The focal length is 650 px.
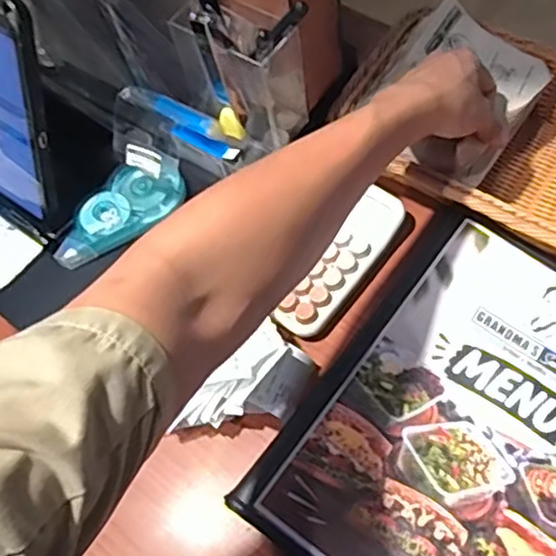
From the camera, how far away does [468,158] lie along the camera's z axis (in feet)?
1.79

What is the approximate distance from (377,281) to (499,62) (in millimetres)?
232

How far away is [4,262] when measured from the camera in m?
0.53

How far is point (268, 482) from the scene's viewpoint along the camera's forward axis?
479 mm

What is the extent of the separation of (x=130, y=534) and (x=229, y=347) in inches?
9.50

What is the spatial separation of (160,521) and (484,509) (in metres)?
0.25

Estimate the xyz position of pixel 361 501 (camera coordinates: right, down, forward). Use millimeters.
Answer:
(64, 166, 472)

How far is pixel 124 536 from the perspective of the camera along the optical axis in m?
0.51

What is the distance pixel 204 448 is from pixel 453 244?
10.58 inches

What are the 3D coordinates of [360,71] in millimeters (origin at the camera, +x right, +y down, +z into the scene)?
(81, -192, 607)

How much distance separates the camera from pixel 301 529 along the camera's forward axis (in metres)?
0.47

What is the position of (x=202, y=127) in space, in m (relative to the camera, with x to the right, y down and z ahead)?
(-0.053, -0.112, 0.499)

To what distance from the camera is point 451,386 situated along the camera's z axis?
0.50 m

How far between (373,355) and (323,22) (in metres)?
0.27

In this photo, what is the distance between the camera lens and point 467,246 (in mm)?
547

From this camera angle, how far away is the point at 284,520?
0.47 meters

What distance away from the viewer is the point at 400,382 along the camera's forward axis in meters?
0.51
